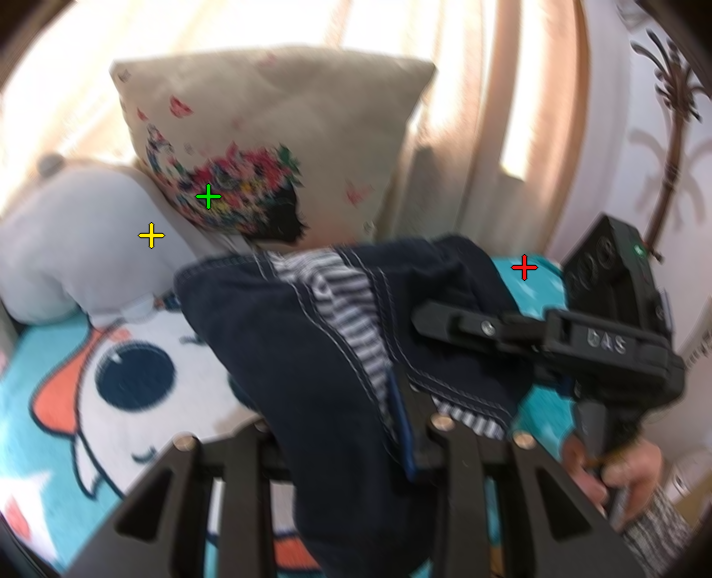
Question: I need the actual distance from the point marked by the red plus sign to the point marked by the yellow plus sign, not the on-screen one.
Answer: 26.9 inches

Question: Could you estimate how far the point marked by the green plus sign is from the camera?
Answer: 10.4 inches

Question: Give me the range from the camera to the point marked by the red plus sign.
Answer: 20.8 inches

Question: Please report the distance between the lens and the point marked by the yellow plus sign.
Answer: 9.7 inches

